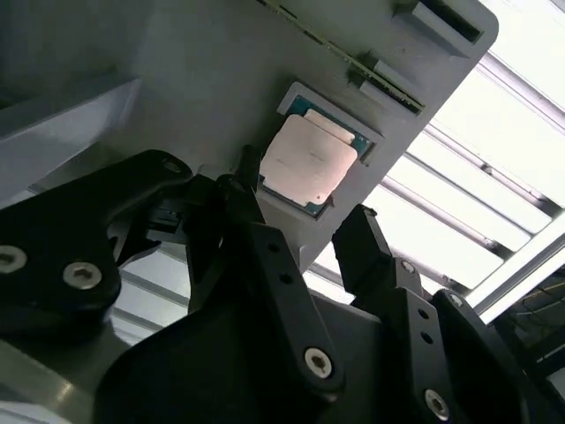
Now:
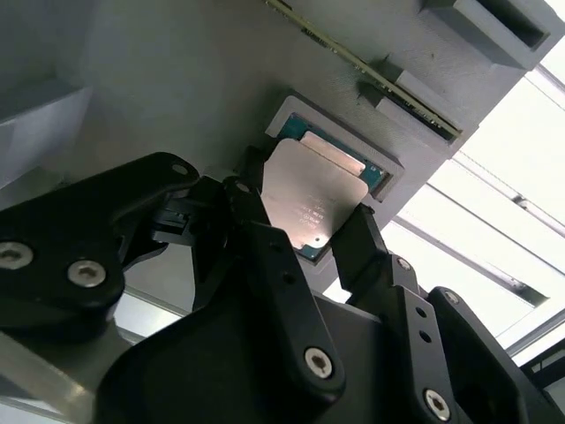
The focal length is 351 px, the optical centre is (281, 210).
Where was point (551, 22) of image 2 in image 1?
[485, 23]
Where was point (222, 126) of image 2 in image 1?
[243, 108]
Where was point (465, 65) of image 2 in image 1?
[431, 57]
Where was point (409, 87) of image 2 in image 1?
[384, 73]
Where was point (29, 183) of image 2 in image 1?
[91, 156]
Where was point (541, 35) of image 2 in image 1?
[478, 33]
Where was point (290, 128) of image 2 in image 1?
[296, 106]
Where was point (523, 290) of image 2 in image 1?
[495, 248]
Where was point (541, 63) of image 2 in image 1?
[490, 53]
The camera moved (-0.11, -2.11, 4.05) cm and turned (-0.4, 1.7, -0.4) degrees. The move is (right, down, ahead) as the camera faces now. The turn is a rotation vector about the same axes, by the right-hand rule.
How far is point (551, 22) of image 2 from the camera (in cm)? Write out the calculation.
Same point in image 1: (485, 23)
Lens distortion: small
Corrected for the turn = (485, 23) rotated by (0.4, -1.7, 0.4) degrees = (473, 24)
Disparity in x = 473 - 551 = -78 px
Pixels from centre = 473 - 281 = 192 px
Depth = (focal length × move right - pixels from centre × move ahead) / disparity = (351 × (-0.11) - 192 × 4.05) / (-78) = (-38.61 - 777.6) / (-78) = -816.21 / (-78) = 10.5 cm
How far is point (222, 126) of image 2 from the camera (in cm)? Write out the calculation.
Same point in image 1: (243, 108)
Lens distortion: small
Corrected for the turn = (243, 108) rotated by (0.4, -1.7, 0.4) degrees = (233, 105)
Disparity in y = 105 - 126 = -21 px
Pixels from centre = 105 - 210 = -105 px
Depth = (focal length × move down - pixels from centre × move ahead) / disparity = (351 × (-2.11) - (-105) × 4.05) / (-21) = (-740.61 - (-425.25)) / (-21) = -315.36 / (-21) = 15.0 cm
